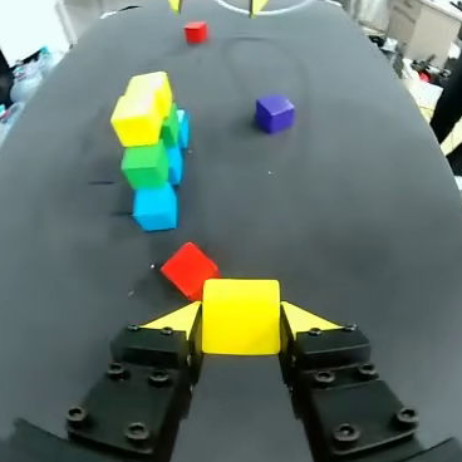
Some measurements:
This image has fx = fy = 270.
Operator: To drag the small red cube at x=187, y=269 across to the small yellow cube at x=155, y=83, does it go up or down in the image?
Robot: Up
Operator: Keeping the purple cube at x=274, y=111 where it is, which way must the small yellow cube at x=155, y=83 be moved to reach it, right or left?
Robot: Right
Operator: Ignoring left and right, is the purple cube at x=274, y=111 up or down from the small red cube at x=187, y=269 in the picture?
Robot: Up
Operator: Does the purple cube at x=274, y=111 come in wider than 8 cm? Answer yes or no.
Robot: No
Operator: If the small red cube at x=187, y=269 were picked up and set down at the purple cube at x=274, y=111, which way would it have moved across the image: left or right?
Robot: Right
